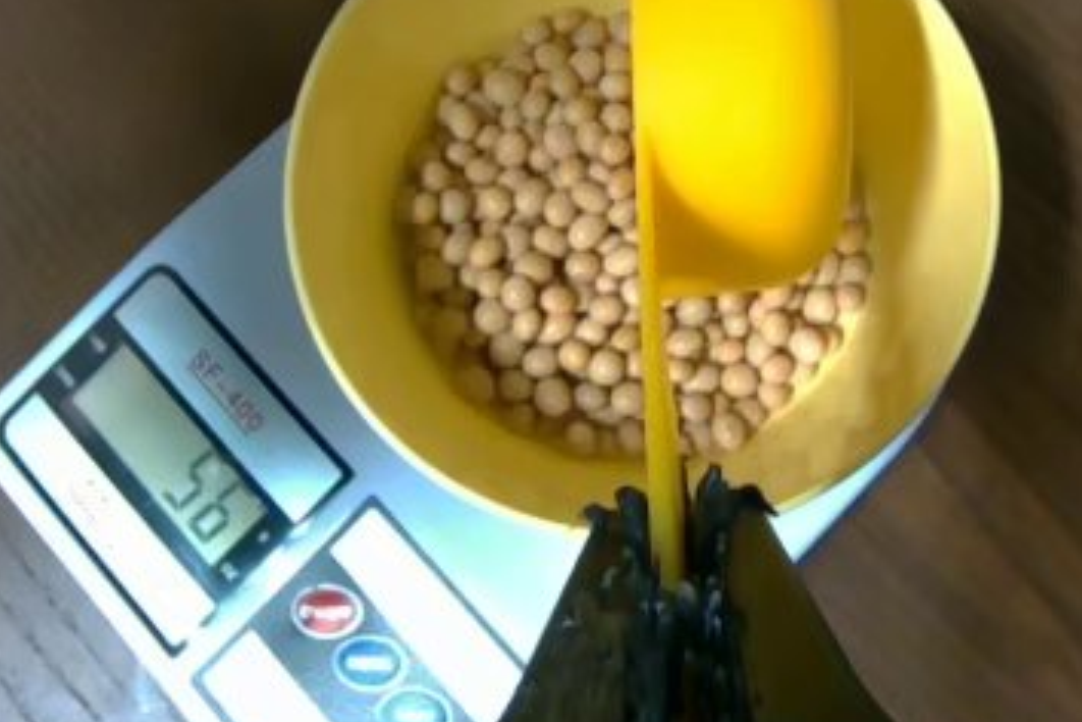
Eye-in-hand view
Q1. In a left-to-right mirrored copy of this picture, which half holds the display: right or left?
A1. right

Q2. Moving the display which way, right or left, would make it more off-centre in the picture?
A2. left

